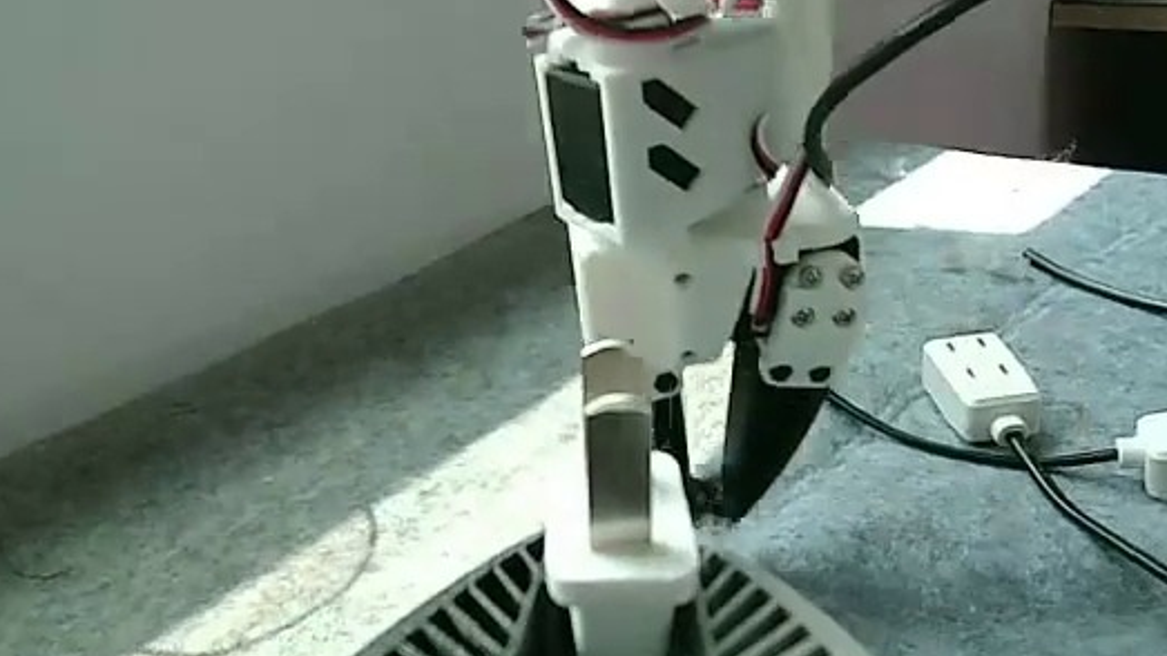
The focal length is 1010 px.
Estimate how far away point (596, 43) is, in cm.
19.7
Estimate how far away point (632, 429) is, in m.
0.104
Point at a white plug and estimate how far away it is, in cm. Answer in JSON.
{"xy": [978, 382], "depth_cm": 36.5}
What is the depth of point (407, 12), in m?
0.527
